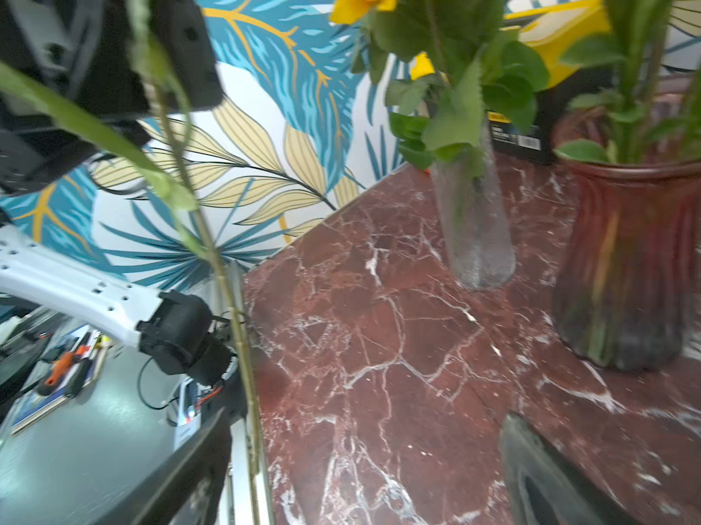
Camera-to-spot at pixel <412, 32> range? 22.1 cm
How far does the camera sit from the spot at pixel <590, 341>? 26.0 cm
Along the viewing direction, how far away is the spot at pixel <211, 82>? 16.4 cm
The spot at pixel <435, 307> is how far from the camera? 41.0 cm
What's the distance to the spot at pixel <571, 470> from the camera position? 6.8 cm
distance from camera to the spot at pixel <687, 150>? 15.5 cm
